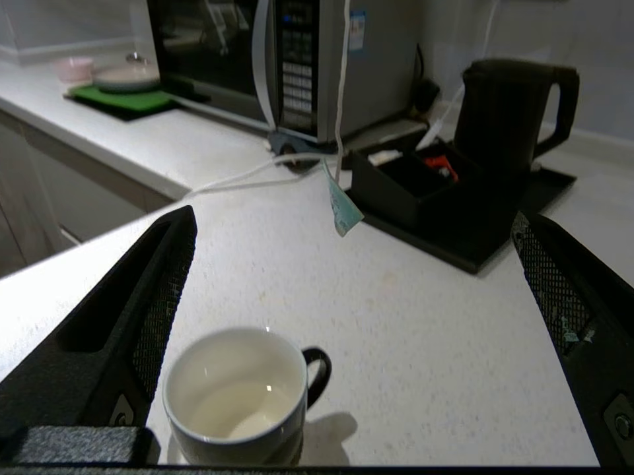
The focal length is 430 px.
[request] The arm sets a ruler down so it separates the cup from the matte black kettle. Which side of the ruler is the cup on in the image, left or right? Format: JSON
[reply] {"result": "left"}
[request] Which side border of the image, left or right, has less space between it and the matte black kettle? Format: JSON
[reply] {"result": "right"}
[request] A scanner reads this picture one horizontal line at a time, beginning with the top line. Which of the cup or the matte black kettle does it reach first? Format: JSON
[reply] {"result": "the matte black kettle"}
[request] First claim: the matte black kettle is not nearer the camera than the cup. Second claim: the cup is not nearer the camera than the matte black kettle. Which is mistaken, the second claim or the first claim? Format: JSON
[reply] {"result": "the second claim"}
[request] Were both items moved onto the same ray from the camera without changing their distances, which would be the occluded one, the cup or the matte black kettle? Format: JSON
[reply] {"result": "the matte black kettle"}
